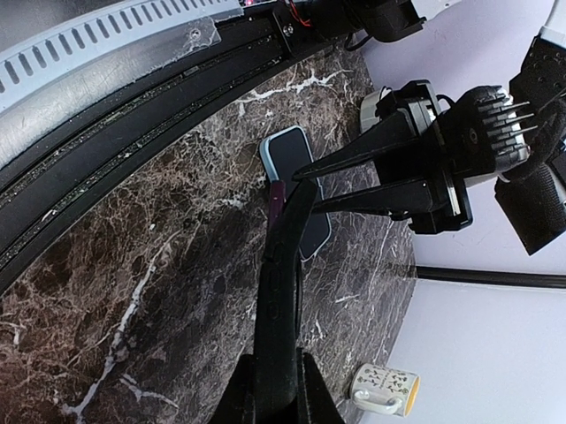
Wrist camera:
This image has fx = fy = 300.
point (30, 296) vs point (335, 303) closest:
point (30, 296)
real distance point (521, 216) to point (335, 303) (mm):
316
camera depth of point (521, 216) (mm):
168
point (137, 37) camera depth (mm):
195
